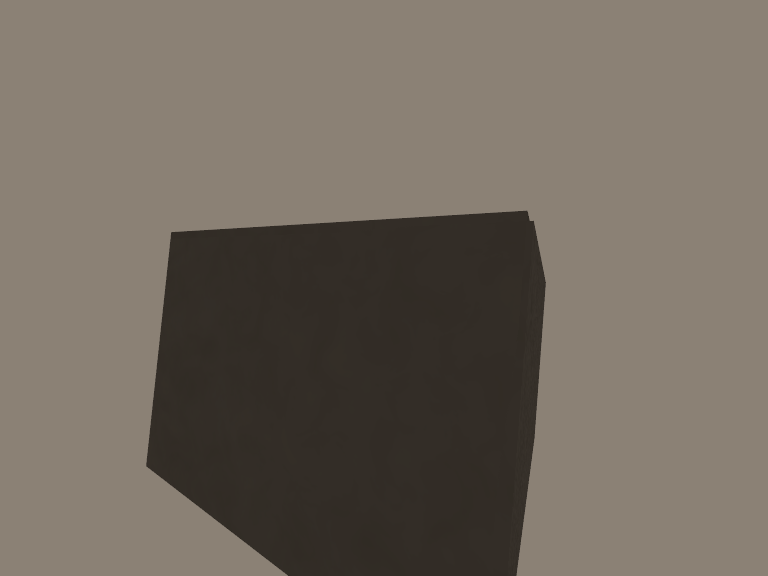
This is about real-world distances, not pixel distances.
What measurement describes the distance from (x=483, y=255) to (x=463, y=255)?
9.9 centimetres

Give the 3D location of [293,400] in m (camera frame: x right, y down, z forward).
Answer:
(-0.621, 0.772, 2.031)

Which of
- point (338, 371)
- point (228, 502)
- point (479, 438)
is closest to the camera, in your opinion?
point (479, 438)

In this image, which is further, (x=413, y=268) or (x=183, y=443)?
(x=183, y=443)

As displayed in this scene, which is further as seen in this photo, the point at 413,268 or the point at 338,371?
the point at 338,371

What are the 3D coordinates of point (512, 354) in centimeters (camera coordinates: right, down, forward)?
(59.8, 30.9, 137.6)

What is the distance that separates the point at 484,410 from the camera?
1.420 metres

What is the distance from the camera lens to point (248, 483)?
2197 millimetres

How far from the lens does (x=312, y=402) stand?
1947 mm

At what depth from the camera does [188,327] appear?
2.732 meters

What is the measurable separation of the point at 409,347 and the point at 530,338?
2.407ft

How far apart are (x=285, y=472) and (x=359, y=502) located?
0.610 metres

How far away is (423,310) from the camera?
160.7 cm

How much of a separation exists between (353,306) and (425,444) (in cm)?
86.4

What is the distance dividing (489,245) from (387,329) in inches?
28.23

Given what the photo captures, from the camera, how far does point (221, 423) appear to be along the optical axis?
2.400 meters

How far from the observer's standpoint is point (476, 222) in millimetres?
1498

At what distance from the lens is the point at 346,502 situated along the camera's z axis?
176.7 centimetres

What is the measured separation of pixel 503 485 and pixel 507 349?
620 millimetres

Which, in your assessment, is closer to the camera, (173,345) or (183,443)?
(183,443)

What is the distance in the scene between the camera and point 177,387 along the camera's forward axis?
9.042 ft

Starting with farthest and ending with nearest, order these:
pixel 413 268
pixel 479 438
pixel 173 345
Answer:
1. pixel 173 345
2. pixel 413 268
3. pixel 479 438

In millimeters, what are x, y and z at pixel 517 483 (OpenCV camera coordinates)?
(696, 1019, 1542)
